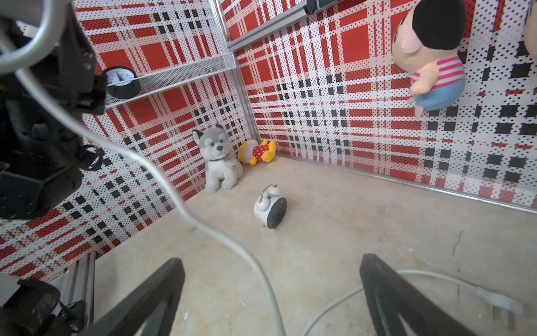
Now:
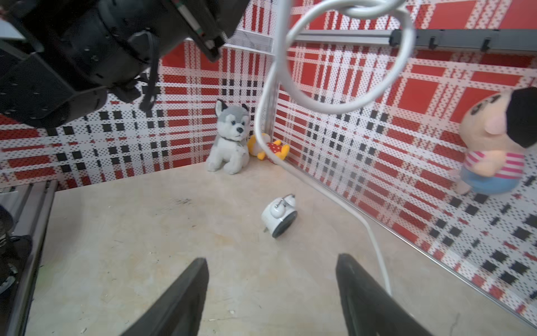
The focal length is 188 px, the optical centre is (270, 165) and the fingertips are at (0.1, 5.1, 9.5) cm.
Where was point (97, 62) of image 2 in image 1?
[44, 157]
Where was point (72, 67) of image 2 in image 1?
[35, 167]
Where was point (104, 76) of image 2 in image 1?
[57, 162]
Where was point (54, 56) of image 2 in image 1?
[18, 167]
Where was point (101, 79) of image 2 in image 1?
[58, 165]
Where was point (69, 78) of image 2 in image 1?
[34, 174]
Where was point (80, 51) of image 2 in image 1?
[29, 156]
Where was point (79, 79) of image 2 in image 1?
[44, 172]
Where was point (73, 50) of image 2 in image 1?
[25, 158]
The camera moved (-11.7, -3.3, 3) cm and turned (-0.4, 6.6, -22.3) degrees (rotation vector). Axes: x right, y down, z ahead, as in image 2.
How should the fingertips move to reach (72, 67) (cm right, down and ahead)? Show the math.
Same point in image 1: (35, 167)
Lens distortion: small
Corrected for the turn = (35, 167) rotated by (0.4, -6.6, 22.3) degrees = (-9, 56)
Shift in x = -9 − 72 = -81 px
Pixels from centre = -9 − 270 = -279 px
Depth = (focal length × move right − pixels from centre × move ahead) ÷ shift = (188 × (-11.7) − (-279) × 3) ÷ (-81) = (-2199.6 − (-837)) ÷ (-81) = -1362.6 ÷ (-81) = 16.8 cm
Right of the camera ≈ -17.8 cm
Down from the camera ≈ -8.2 cm
From the fingertips = (right, down, depth) − fingertips = (-17.8, -8.2, 16.8) − (0.1, 5.1, 9.5) = (-17.9, -13.3, 7.3) cm
Between the fingers? no
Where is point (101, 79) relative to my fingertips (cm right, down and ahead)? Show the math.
Same point in image 1: (58, 165)
Lens distortion: small
Corrected for the turn = (58, 165) rotated by (0.4, -6.6, 22.3) degrees = (21, 66)
Shift in x = 21 − 101 = -80 px
Pixels from centre = 21 − 270 = -249 px
Depth = (focal length × move right − pixels from centre × move ahead) ÷ shift = (188 × (-11.7) − (-249) × 3) ÷ (-80) = (-2199.6 − (-747)) ÷ (-80) = -1452.6 ÷ (-80) = 18.2 cm
Right of the camera ≈ -16.5 cm
Down from the camera ≈ -7.7 cm
From the fingertips = (right, down, depth) − fingertips = (-16.5, -7.7, 18.2) − (0.1, 5.1, 9.5) = (-16.6, -12.8, 8.7) cm
Between the fingers? no
